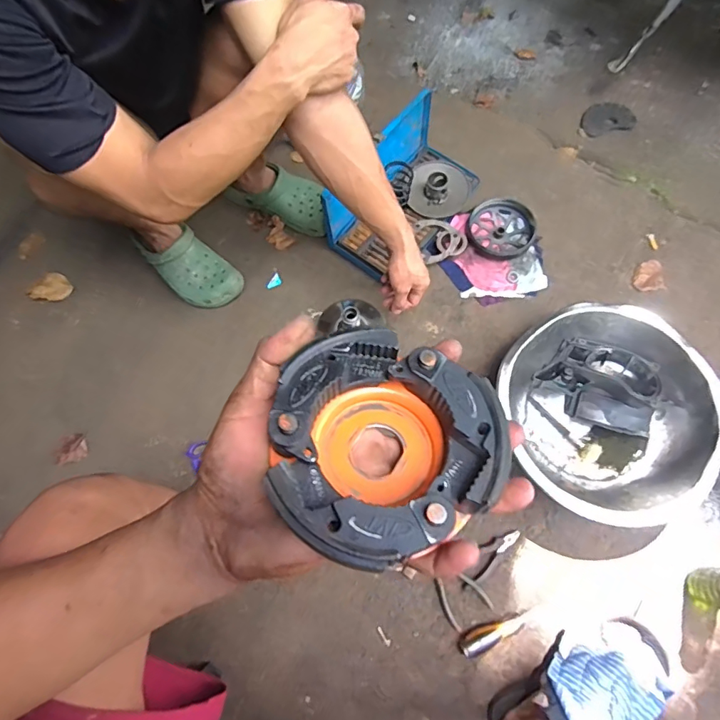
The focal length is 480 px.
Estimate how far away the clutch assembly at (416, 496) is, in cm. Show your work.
Endpoints: (272, 450), (512, 450)
Real span ≈ 11.9 cm
Span in pixels = 512 - 272 = 240 px
Depth = focal length · real span / span in pixels = 480 · 11.9 / 240 = 23.8 cm
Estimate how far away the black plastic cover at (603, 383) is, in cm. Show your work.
Endpoints: (533, 375), (657, 408)
Real span ≈ 22.8 cm
Span in pixels = √((657 - 533)² + (408 - 375)²) = 128 px
Depth = focal length · real span / span in pixels = 480 · 22.8 / 128 = 85.5 cm
